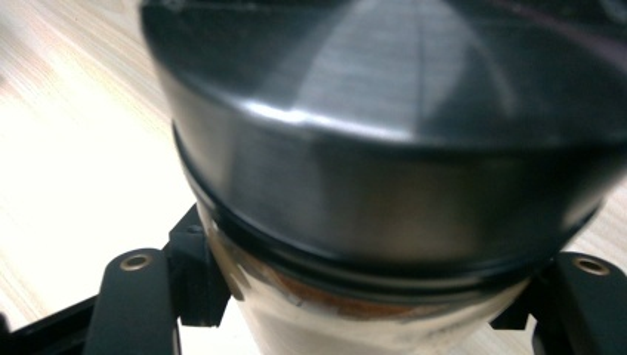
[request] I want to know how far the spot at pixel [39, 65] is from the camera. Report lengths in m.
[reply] Looks like 0.336 metres.
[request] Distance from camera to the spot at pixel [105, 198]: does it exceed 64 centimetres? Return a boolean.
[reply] false
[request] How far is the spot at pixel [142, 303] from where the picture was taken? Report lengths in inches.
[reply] 2.2 inches.
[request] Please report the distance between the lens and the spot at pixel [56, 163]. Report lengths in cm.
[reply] About 30.0 centimetres from the camera.
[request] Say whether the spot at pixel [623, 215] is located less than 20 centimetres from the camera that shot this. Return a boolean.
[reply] false
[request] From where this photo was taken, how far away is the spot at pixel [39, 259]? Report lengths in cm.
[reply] Looks like 27.5 centimetres.
